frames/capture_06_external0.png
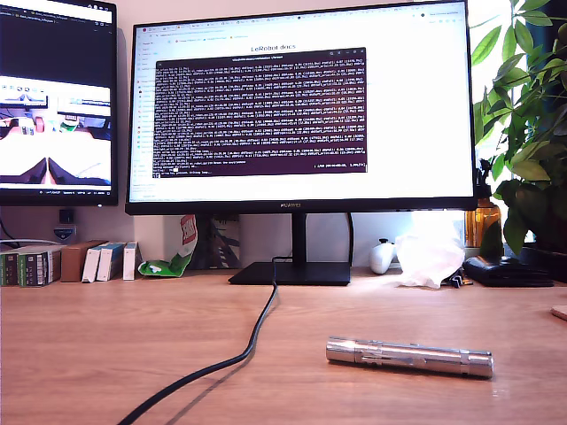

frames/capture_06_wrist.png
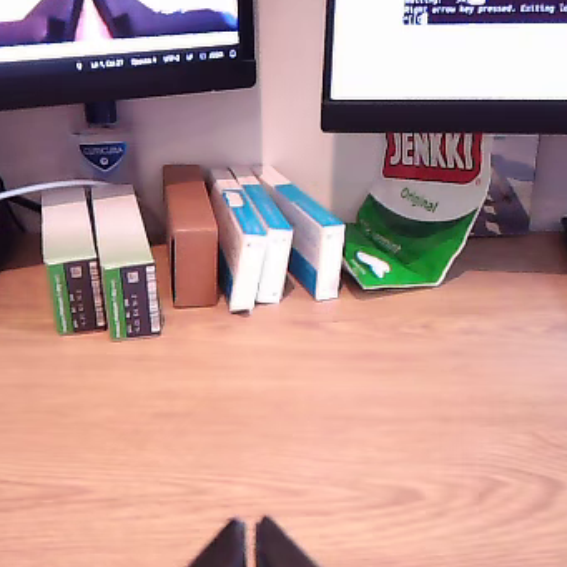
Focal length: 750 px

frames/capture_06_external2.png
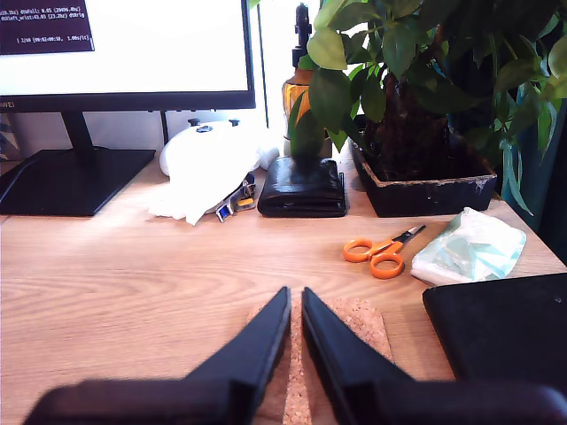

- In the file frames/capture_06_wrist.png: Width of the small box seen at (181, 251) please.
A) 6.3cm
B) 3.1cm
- B) 3.1cm
